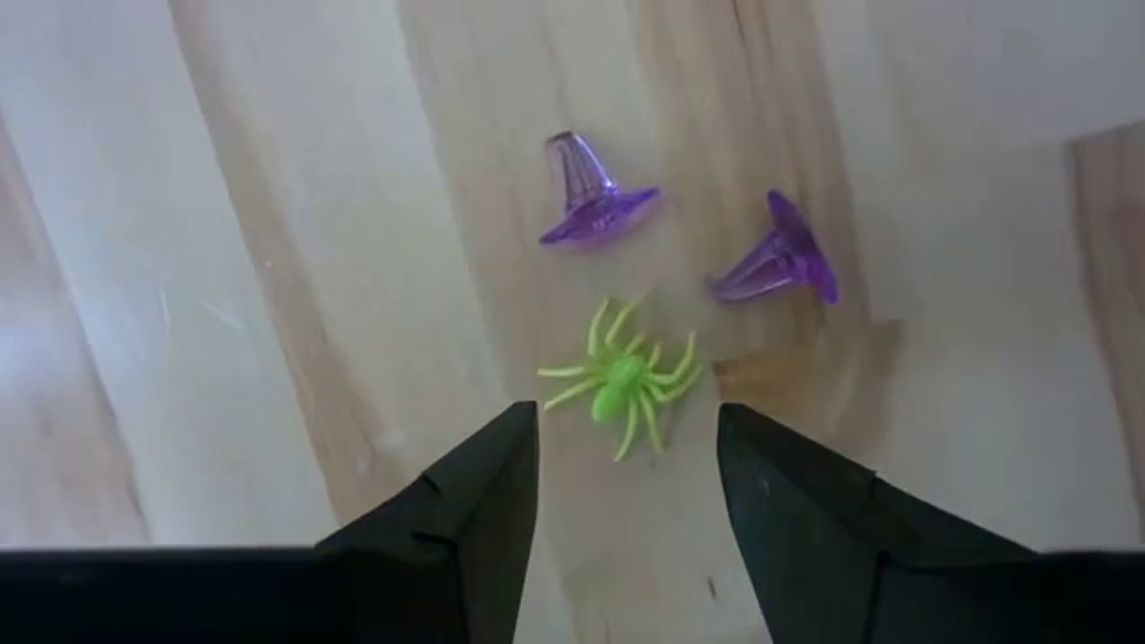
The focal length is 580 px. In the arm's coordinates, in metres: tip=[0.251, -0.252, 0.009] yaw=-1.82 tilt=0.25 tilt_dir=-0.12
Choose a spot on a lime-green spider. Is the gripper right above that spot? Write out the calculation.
Lime-green spider: pixel (623, 380)
Going straight down, the gripper lands at: (628, 411)
Error right in the image ≈ -0.002 m
Error up in the image ≈ 0.007 m
Image right, in the arm's axes = (cos(yaw), sin(yaw)) = (cos(-1.82), sin(-1.82)) = (-0.247, -0.969)
Image up, in the arm's axes = (-sin(yaw), cos(yaw)) = (0.969, -0.247)
Move = error right * image right + error up * image up = -0.002 * (-0.247, -0.969) + 0.007 * (0.969, -0.247) = (0.007, 0.000) m
Target = tip + move = (0.251, -0.252) + (0.007, 0.000) = (0.258, -0.252) m
Length of the move = sqrt(0.007^2 + 0.000^2) = 0.007 m
Lined up (within 0.02 m)? 0.007 < 0.02, so yes
